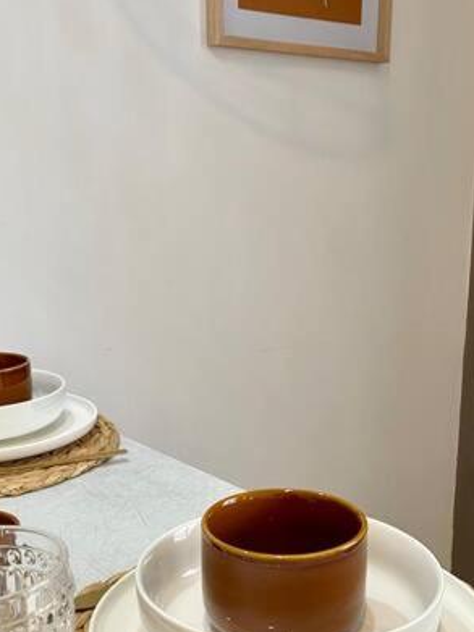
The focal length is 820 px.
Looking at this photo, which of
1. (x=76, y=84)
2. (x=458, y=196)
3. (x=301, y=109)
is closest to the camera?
(x=76, y=84)

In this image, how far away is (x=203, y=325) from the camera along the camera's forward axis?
158cm

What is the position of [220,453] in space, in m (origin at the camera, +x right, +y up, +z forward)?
(-0.03, -0.28, 1.65)

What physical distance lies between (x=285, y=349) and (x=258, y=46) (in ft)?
1.93

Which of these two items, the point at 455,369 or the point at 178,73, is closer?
the point at 178,73

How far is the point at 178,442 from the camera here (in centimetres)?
160

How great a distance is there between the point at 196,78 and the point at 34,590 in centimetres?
124

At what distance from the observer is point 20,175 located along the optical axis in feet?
4.38

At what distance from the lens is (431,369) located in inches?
77.7

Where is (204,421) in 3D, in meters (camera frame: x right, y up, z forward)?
(-0.06, -0.21, 1.62)

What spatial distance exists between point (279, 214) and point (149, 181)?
0.30 m

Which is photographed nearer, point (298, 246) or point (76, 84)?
point (76, 84)

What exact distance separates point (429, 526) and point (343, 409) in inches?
18.1

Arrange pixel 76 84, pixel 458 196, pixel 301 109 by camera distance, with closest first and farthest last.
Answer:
pixel 76 84, pixel 301 109, pixel 458 196

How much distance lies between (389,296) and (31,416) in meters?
1.09

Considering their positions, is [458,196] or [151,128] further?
[458,196]

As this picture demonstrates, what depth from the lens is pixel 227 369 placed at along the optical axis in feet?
5.37

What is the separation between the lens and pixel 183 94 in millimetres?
1484

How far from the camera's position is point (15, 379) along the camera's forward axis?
0.96 m

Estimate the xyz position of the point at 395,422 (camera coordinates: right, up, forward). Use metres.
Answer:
(0.38, -0.26, 1.94)

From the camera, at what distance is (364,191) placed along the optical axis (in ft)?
5.78

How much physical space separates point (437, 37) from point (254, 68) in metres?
0.49

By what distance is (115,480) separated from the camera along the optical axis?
89 cm
